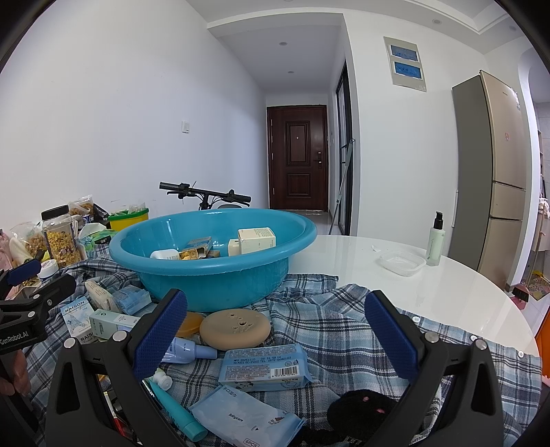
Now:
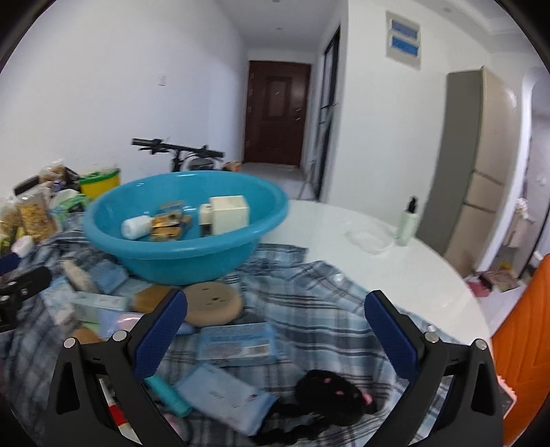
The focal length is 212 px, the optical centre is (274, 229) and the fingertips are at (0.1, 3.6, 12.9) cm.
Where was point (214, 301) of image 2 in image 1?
[241, 325]
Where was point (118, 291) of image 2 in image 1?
[140, 313]
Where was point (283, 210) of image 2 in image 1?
[309, 234]
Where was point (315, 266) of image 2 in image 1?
[346, 290]
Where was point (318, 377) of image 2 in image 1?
[354, 396]
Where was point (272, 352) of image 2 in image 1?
[302, 373]
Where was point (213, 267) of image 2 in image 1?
[241, 293]
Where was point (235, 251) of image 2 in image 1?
[263, 277]
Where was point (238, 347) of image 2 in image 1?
[264, 369]
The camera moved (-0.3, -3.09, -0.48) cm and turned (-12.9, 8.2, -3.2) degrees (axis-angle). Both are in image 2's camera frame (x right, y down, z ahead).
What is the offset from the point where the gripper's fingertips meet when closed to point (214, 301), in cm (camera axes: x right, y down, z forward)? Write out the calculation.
Same point in image 1: (241, 325)
Lens distortion: too large to triangulate
Depth by eye ≈ 23.6 cm
Right of the camera ≈ -7.1 cm
Down from the camera ≈ 8.5 cm
Offset = (right, down, depth) - fingertips = (-7.1, 8.5, 23.6) - (0.1, 3.6, 12.9) = (-7.2, 4.9, 10.7) cm
Between the fingers? no
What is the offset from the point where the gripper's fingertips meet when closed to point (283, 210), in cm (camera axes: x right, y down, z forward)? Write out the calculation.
Same point in image 1: (309, 234)
Lens distortion: small
With the camera's turn undone = (309, 234) rotated by (12.9, -8.2, 3.2) degrees = (280, 187)
Shift in y = 187 - 210 = -23 px
Pixels from centre = 187 - 229 = -42 px
Depth = (focal length × move down - pixels from centre × move ahead) / shift = (212 × (-3.09) - (-42) × (-0.48)) / (-23) = (-655.08 - 20.16) / (-23) = -675.24 / (-23) = 29.4 cm
Right of the camera = (x - centre x) × depth / focal length = (283 - 274) × 29.4 / 212 = 1.2 cm
Down from the camera = (y - centre y) × depth / focal length = (210 - 229) × 29.4 / 212 = -2.6 cm
Offset = (right, down, depth) - fingertips = (1.2, -2.6, 29.4) - (0.1, 3.6, 12.9) = (1.1, -6.2, 16.5) cm
Between the fingers? no
